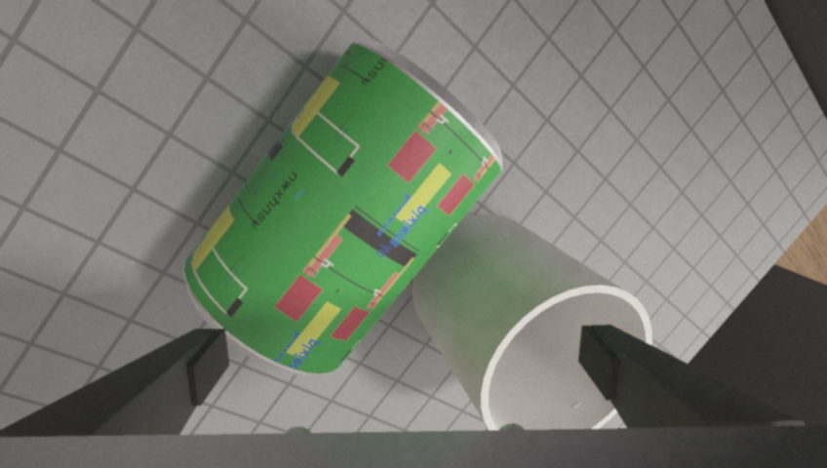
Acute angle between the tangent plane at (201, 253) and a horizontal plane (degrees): 76 degrees
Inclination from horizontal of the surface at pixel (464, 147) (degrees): 7 degrees
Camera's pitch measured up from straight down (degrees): 28 degrees
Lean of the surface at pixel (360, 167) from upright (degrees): 64 degrees
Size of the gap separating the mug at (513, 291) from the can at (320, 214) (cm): 2 centimetres
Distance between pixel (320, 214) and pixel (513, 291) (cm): 8 centimetres
